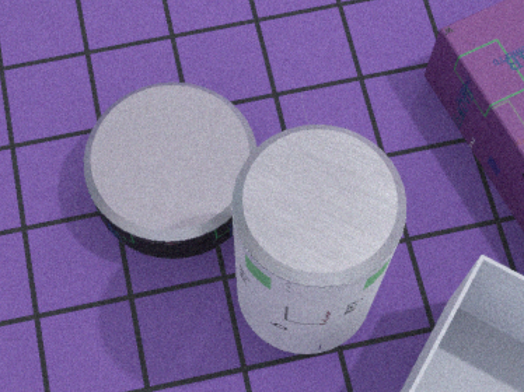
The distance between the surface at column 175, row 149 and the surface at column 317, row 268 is 13.8 cm.
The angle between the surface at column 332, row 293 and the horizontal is 90°.
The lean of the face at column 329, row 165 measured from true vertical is 90°.
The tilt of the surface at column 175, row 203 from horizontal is 0°.
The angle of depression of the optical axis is 68°.
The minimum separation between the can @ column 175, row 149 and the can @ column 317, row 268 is 1.2 cm.
